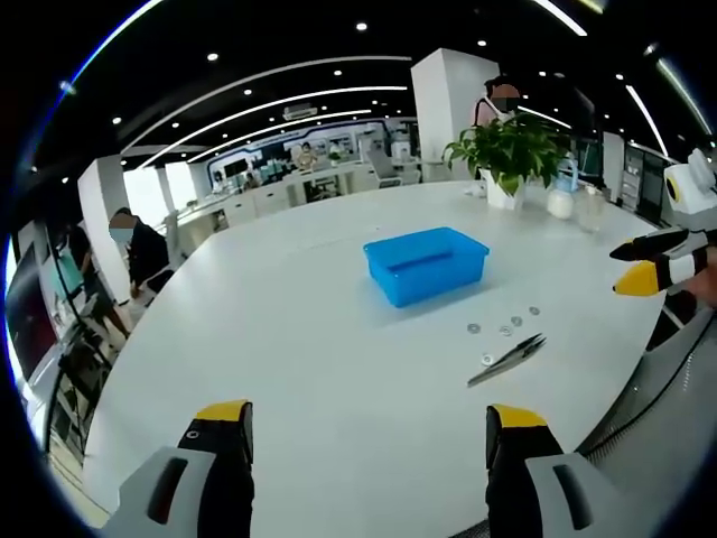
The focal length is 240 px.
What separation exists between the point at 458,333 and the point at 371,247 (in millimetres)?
198

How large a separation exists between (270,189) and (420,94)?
2.40 meters

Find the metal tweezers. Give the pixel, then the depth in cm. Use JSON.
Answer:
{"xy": [510, 360], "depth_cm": 22.2}

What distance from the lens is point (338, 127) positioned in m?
4.08

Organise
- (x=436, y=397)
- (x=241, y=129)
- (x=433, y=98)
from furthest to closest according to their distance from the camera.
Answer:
(x=241, y=129), (x=433, y=98), (x=436, y=397)

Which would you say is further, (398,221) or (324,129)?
(324,129)

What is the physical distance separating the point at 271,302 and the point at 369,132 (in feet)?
16.61

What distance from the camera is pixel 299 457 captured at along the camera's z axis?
0.542 feet

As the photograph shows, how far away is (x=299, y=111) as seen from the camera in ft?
11.61

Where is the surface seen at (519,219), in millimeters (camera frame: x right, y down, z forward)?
(440, -206, 582)

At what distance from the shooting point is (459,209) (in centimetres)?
68.3

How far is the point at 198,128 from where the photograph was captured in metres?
2.64

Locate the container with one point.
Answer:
(427, 265)

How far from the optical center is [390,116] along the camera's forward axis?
160.69 inches

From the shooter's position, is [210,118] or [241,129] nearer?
[210,118]

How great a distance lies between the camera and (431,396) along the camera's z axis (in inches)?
8.18

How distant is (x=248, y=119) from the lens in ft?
10.86

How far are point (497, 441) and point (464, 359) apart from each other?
0.18 m

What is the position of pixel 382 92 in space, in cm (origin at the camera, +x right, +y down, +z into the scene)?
(24.0, -405.3, 365.2)
